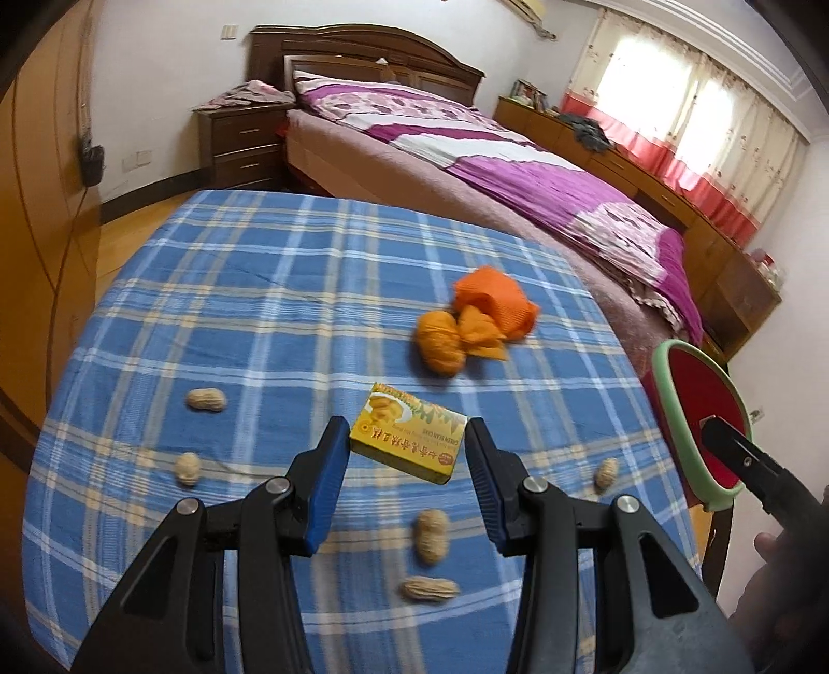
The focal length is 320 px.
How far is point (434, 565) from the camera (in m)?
0.146
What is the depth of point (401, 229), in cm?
37.3
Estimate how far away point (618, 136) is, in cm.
220.5
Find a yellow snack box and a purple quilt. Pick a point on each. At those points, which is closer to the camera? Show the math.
Yellow snack box: pixel (401, 431), depth ≈ 11.3 cm
Purple quilt: pixel (557, 195), depth ≈ 83.8 cm
Compare the depths: 11.3 < 83.8
Closer: yellow snack box
